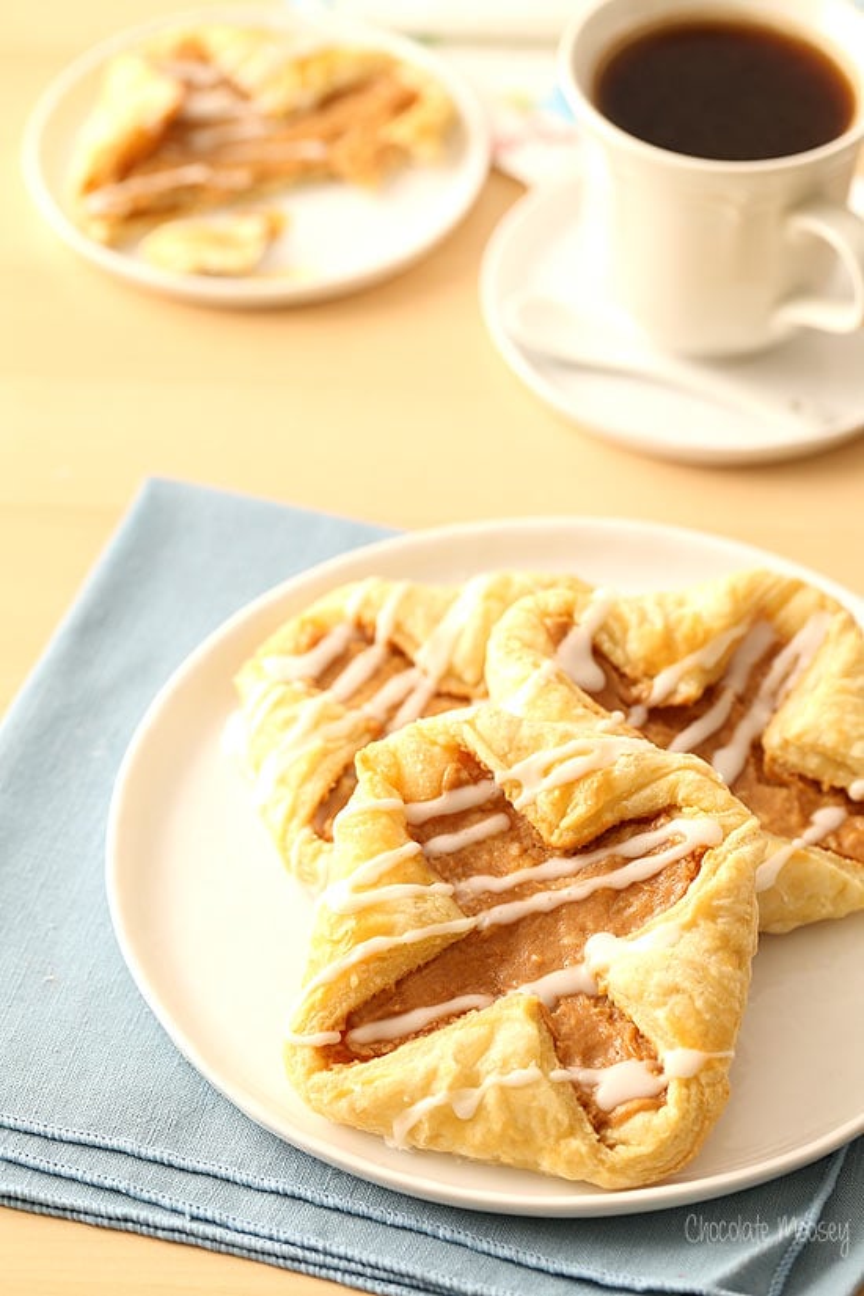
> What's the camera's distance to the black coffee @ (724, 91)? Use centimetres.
From the lens, the black coffee @ (724, 91) is about 70.7 cm away.
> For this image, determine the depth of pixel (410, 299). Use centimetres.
The distance from the camera to pixel (410, 299) is 77.2 cm.
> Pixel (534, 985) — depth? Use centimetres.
The camera sees pixel (534, 985) at a depth of 53.1 cm.
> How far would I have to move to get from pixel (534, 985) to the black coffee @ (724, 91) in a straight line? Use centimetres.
Pixel (534, 985) and the black coffee @ (724, 91) are 29.7 cm apart.
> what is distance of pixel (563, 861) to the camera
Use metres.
The camera is separated from pixel (563, 861) by 0.547 m.
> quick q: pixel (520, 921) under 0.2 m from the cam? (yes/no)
no
